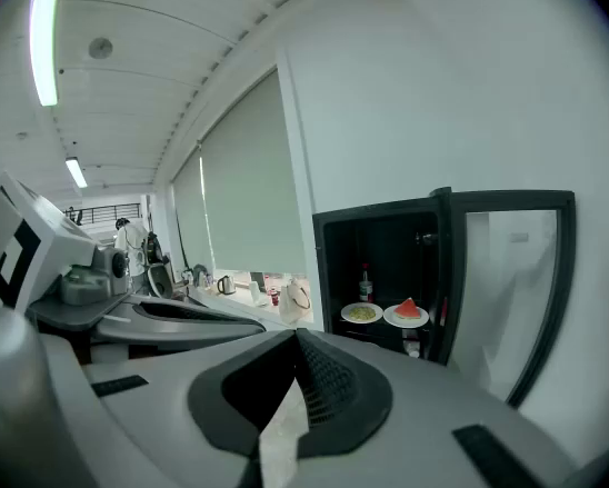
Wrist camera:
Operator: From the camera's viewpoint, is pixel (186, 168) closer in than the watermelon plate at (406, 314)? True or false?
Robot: false
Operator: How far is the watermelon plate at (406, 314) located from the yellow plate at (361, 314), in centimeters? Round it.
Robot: About 15 centimeters, straight-line.
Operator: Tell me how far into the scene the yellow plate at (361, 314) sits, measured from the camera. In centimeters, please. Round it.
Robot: Somewhere near 56 centimeters.
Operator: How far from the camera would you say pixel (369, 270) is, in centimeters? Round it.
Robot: The depth is 73 centimeters.
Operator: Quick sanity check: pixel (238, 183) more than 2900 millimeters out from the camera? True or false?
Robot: false
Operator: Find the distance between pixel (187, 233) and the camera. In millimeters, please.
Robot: Around 2749 millimeters.
